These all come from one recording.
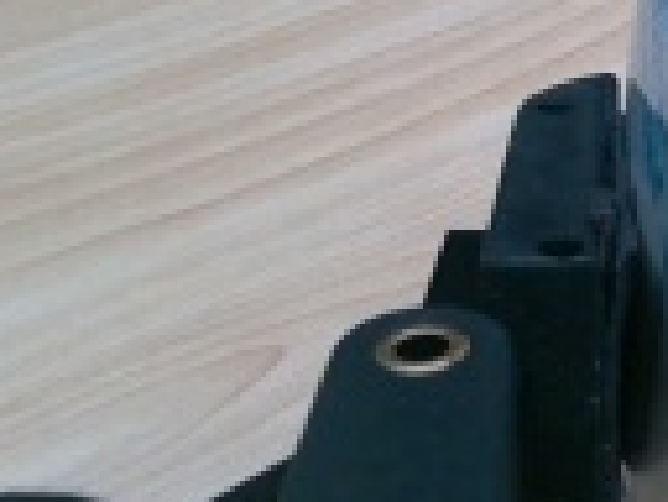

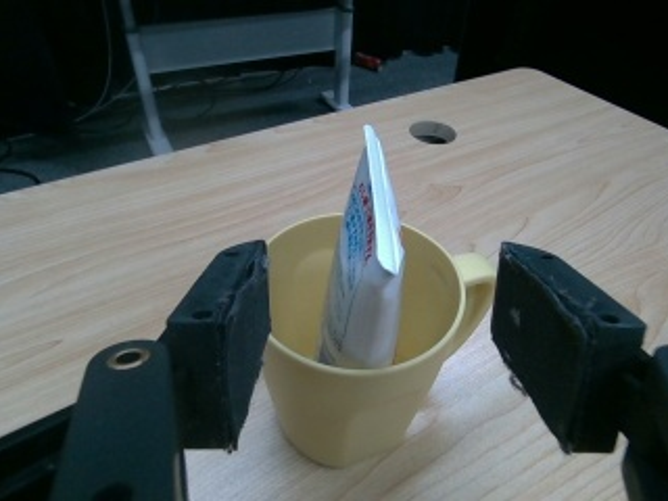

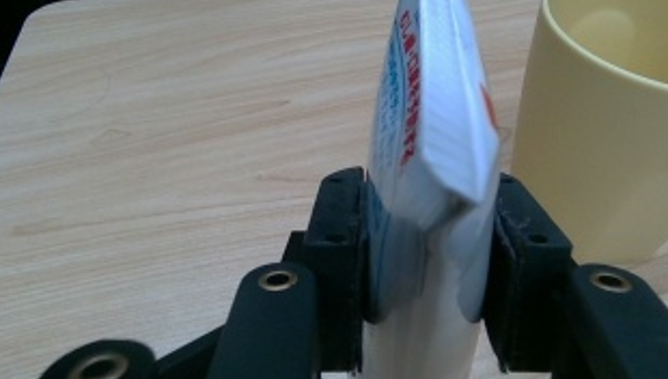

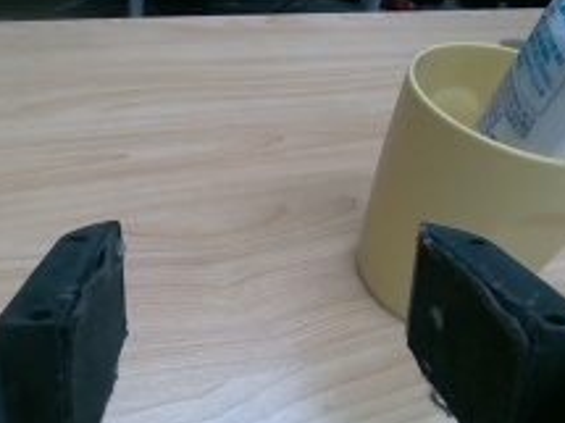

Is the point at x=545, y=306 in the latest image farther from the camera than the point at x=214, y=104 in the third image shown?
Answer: No
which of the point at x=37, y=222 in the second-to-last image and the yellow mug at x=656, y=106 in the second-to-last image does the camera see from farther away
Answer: The point at x=37, y=222 in the second-to-last image
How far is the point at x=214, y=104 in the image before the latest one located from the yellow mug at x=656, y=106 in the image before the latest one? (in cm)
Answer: 23.3 centimeters
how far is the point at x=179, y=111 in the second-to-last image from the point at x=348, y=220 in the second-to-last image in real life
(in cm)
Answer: 22.8 centimeters
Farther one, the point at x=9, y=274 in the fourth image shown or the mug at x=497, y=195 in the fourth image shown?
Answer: The point at x=9, y=274 in the fourth image shown
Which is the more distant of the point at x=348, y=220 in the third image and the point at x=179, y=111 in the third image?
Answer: The point at x=179, y=111 in the third image
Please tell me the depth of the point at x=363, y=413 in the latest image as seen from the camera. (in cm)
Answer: 22.6 centimeters
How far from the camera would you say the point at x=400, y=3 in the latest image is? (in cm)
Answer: 230.1 centimeters
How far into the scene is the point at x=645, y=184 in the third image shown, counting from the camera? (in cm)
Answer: 14.5 centimeters
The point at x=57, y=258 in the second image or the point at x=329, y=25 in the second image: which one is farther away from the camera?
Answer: The point at x=329, y=25 in the second image
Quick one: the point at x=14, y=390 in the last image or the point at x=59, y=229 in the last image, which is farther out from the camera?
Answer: The point at x=59, y=229 in the last image
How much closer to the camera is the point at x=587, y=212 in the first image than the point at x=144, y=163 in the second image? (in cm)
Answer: 32.8 centimeters
